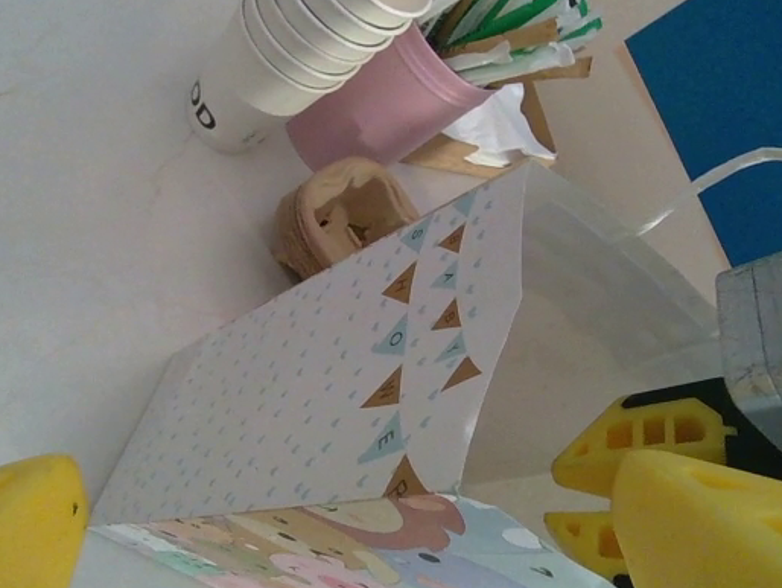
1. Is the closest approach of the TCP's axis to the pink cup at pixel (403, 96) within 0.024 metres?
No
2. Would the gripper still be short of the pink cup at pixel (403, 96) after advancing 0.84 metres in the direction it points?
No
